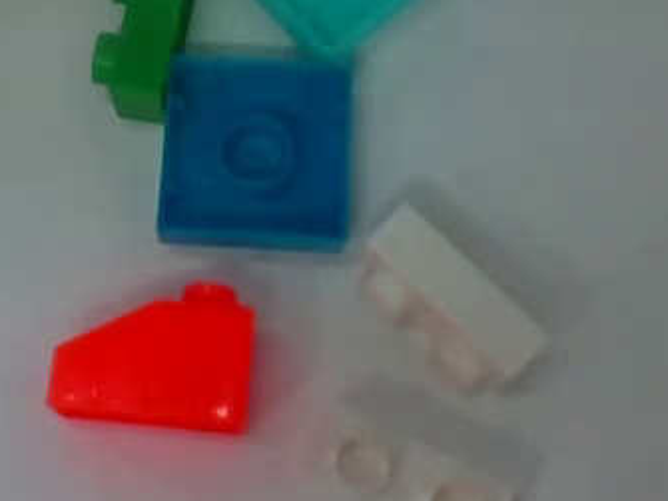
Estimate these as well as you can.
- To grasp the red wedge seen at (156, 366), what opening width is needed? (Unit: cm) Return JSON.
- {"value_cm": 2.0}
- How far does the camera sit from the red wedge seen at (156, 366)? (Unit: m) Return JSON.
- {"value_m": 0.192}
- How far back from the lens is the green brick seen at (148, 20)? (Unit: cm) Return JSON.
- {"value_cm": 20.9}
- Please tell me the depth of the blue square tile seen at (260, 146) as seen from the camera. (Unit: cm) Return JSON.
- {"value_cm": 20.7}
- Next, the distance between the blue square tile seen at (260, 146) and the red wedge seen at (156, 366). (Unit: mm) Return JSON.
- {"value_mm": 42}
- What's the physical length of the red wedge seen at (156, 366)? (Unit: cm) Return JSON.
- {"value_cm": 3.1}
